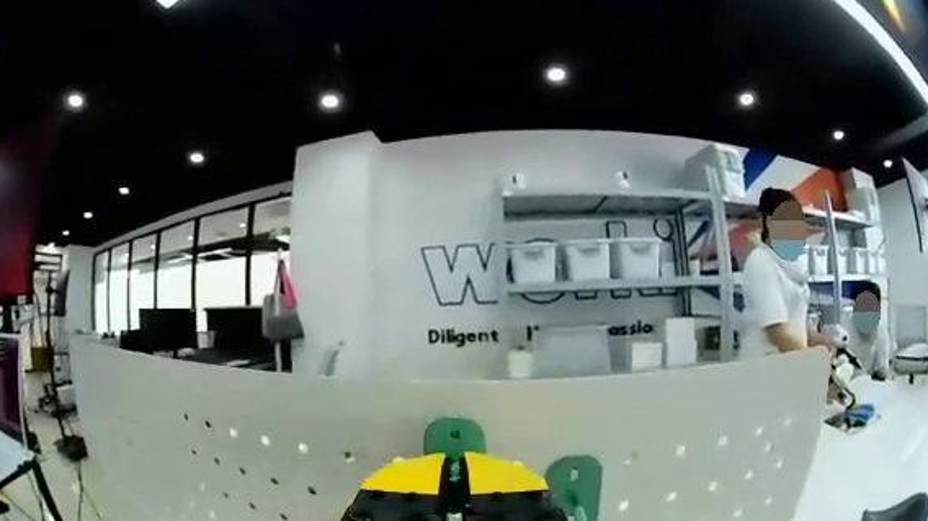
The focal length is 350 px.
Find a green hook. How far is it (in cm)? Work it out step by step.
Position in the image: (453, 435)
Endpoints: (423, 436), (484, 436)
Span in the image = 484 - 423 = 61 px
Physical span ≈ 2.4 cm
Depth = focal length · physical span / span in the image = 350 · 2.4 / 61 = 13.8 cm
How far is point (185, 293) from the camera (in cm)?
351.2
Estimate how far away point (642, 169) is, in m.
2.446
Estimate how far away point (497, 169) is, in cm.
260.9
